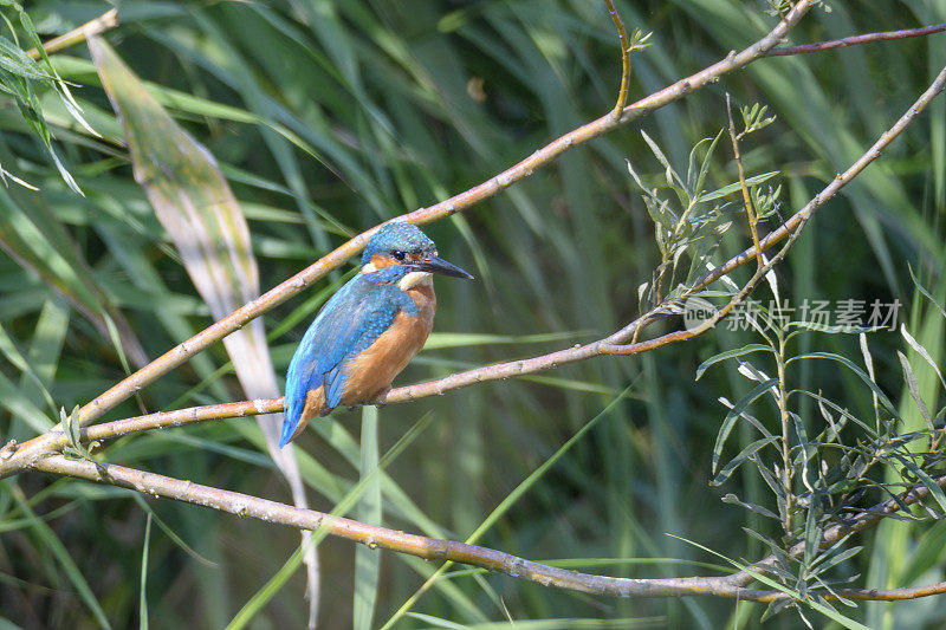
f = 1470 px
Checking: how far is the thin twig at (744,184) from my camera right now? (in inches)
Depth: 27.8 in.
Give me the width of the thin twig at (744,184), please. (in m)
Maybe 0.003 m.
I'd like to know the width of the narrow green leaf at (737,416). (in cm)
I'd estimate 0.6 cm.
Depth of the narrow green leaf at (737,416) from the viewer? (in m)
It's roughly 0.728 m from the lens.
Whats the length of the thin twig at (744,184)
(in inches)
Somewhere around 3.3 in.
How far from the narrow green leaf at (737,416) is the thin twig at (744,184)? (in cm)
About 11.5 cm, straight-line.
